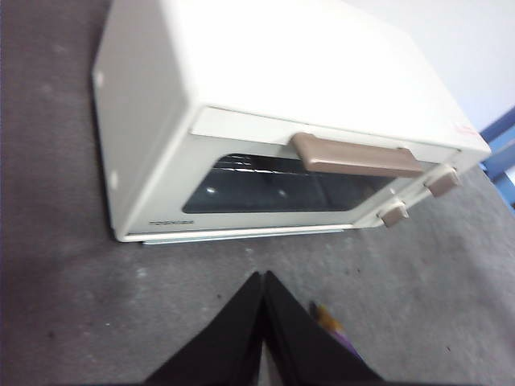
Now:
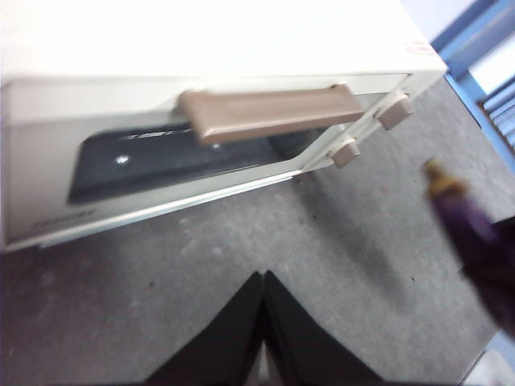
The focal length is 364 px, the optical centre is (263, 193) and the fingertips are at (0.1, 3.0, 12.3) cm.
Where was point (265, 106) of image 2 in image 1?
[350, 152]
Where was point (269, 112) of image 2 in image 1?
[352, 156]
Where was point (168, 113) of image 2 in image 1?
[278, 149]
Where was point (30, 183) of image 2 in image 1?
[171, 184]
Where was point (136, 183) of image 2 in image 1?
[230, 205]
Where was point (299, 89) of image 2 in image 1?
[373, 146]
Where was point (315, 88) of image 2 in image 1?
[386, 147]
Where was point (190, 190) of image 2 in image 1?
[262, 221]
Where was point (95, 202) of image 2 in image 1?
[198, 214]
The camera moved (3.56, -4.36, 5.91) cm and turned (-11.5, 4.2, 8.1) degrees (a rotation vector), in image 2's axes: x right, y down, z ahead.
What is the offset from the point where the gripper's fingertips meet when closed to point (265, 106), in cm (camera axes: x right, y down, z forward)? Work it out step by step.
Match in image 1: (350, 152)
Lens distortion: small
With the camera's turn undone = (350, 152) rotated by (11.5, -4.2, -8.1) degrees = (314, 66)
Shift in x = 314 - 265 = 49 px
Pixels from centre = 314 - 263 = 51 px
Depth = (focal length * move right - pixels from centre * move ahead) / shift = (364 * 3.56 - 51 * 5.91) / 49 = (1295.84 - 301.41) / 49 = 994.43 / 49 = 20.3 cm
Right of the camera = (x - centre x) * depth / focal length = (265 - 263) * 20.3 / 364 = 0.1 cm
Down from the camera = (y - centre y) * depth / focal length = (106 - 193) * 20.3 / 364 = -4.9 cm
Offset = (right, down, depth) - fingertips = (0.1, -4.9, 20.3) - (0.1, 3.0, 12.3) = (0.0, -7.9, 8.0) cm
Between the fingers? no
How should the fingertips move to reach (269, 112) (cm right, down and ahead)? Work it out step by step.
Match in image 1: (352, 156)
Lens distortion: small
With the camera's turn undone = (352, 156) rotated by (11.5, -4.2, -8.1) degrees = (316, 70)
Shift in x = 316 - 269 = 47 px
Pixels from centre = 316 - 263 = 53 px
Depth = (focal length * move right - pixels from centre * move ahead) / shift = (364 * 3.56 - 53 * 5.91) / 47 = (1295.84 - 313.23) / 47 = 982.61 / 47 = 20.9 cm
Right of the camera = (x - centre x) * depth / focal length = (269 - 263) * 20.9 / 364 = 0.3 cm
Down from the camera = (y - centre y) * depth / focal length = (112 - 193) * 20.9 / 364 = -4.7 cm
Offset = (right, down, depth) - fingertips = (0.3, -4.7, 20.9) - (0.1, 3.0, 12.3) = (0.2, -7.7, 8.6) cm
Between the fingers? no
